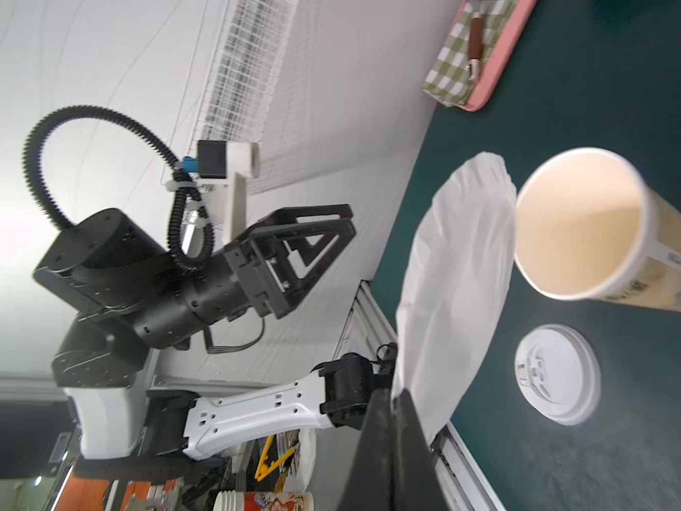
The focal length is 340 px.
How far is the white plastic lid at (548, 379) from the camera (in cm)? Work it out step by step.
Real size ≈ 8.1 cm
Edge pixels: (522, 393), (595, 357)
Apparent size = √((595 - 522)² + (393 - 357)²) = 81 px
Distance = focal length · real size / apparent size = 340 · 8.1 / 81 = 34.0 cm
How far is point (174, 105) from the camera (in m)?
0.572
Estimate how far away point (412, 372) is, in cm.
8.8
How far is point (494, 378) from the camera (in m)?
0.425
